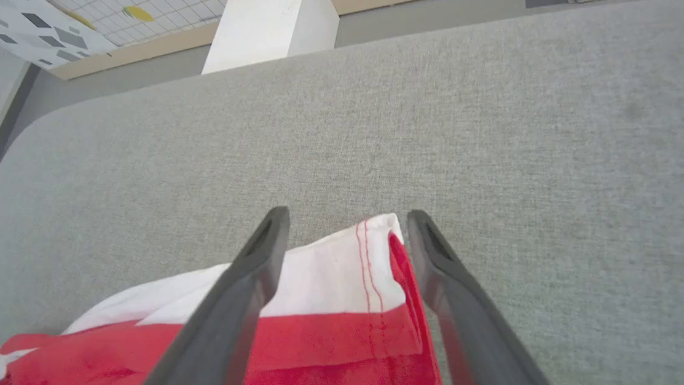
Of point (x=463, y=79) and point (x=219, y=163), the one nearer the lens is point (x=463, y=79).
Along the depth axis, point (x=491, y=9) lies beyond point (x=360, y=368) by 446 mm.
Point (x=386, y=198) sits 153 mm from the camera.
